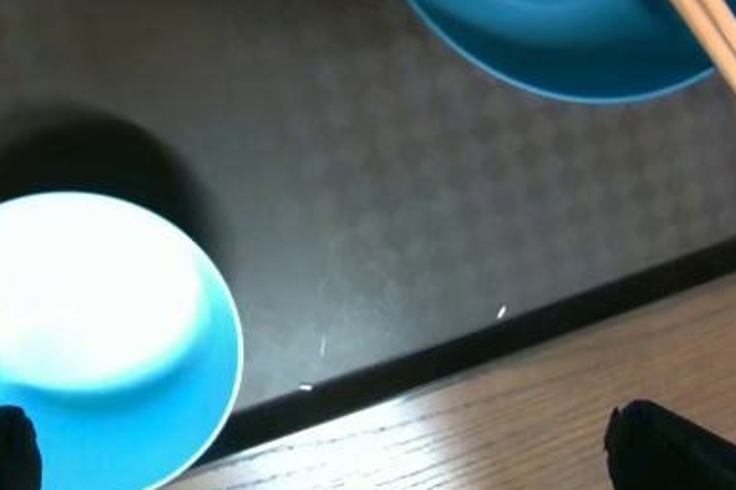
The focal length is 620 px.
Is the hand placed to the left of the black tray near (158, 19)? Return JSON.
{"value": false}
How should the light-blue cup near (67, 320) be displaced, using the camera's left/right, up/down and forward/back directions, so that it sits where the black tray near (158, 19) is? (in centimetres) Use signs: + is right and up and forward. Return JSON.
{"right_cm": 4.1, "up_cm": 12.3, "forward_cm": -1.1}
